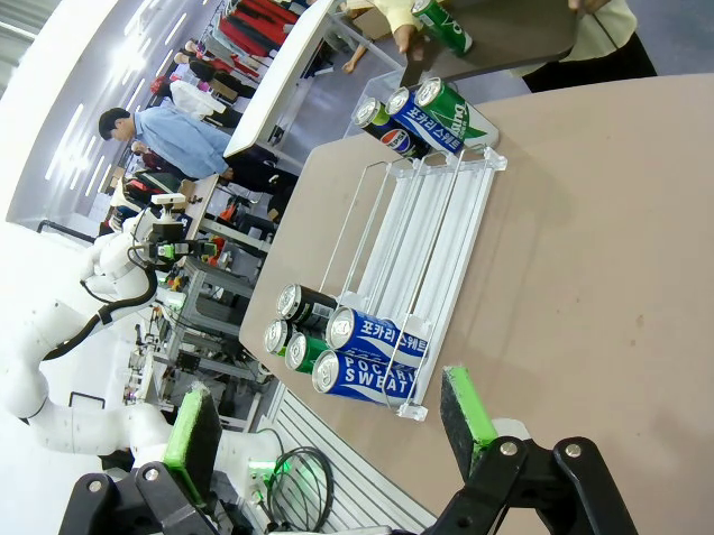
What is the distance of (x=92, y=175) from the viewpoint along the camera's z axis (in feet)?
13.298

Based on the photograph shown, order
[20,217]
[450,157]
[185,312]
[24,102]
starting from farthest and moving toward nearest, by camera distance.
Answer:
[20,217]
[24,102]
[185,312]
[450,157]

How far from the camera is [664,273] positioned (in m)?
0.323

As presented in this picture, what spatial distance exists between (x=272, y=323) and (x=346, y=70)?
358.7cm

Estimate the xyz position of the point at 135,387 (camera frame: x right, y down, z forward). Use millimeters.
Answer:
(-1393, 748, 2235)

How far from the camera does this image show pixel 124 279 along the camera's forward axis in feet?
2.673

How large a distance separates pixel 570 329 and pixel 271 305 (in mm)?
747

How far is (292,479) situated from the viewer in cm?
90.2

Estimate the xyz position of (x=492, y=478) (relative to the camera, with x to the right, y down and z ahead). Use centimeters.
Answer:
(3.2, 4.9, 8.3)

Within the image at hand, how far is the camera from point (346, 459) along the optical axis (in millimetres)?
802

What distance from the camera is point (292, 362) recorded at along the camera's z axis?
537mm

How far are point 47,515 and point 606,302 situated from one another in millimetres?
2970

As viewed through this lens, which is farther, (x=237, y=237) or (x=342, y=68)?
(x=342, y=68)

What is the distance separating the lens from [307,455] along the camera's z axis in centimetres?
89.9

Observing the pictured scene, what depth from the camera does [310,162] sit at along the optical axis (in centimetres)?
111.4

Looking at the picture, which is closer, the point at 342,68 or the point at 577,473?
the point at 577,473

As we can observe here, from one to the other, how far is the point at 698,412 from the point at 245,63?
4.786m

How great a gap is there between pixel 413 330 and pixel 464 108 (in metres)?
0.310

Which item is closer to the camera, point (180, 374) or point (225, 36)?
point (180, 374)

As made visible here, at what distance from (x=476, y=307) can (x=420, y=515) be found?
1.272 feet

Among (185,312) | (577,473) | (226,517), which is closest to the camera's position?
(577,473)

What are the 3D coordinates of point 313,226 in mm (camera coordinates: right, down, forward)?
(-101, -97, 953)

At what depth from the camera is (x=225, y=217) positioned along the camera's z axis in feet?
12.159
